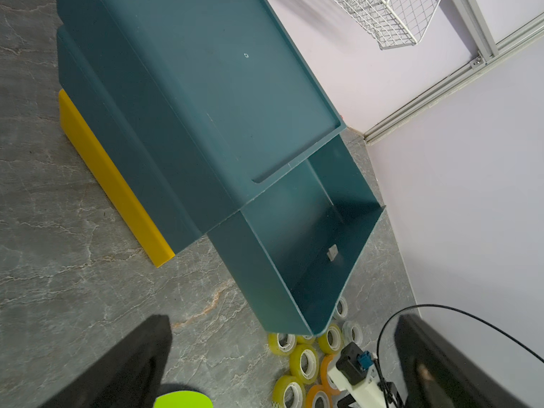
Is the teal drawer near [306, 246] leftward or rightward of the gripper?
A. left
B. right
B
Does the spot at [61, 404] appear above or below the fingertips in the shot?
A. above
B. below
B
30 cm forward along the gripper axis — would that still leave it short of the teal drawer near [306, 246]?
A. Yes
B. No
B
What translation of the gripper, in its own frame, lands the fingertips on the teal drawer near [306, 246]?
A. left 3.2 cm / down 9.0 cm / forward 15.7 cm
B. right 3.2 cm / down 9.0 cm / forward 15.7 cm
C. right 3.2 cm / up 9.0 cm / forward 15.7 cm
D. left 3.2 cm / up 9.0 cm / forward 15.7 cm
B
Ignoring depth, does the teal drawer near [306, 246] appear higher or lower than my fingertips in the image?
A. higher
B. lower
A
